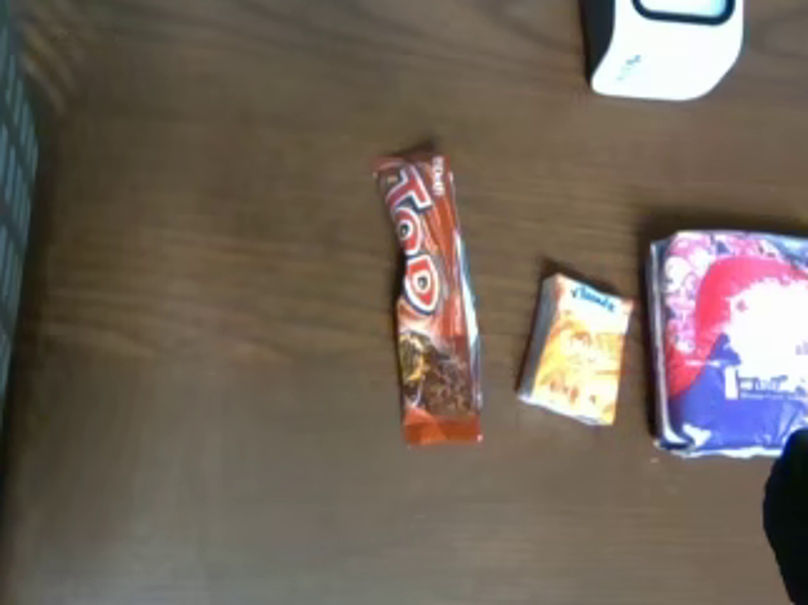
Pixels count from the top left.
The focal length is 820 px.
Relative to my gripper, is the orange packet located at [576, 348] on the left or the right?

right

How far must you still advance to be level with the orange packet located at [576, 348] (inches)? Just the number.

11.8

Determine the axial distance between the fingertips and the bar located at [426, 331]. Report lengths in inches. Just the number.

11.9

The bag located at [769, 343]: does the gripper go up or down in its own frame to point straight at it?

down

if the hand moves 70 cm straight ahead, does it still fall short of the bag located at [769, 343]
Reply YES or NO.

NO

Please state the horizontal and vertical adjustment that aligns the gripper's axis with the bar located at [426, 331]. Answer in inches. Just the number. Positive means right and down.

[1.1, 7.9]

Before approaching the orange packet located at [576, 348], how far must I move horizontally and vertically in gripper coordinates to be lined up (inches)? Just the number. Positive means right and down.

[4.4, 8.3]

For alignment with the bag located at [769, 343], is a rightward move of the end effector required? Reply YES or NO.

YES

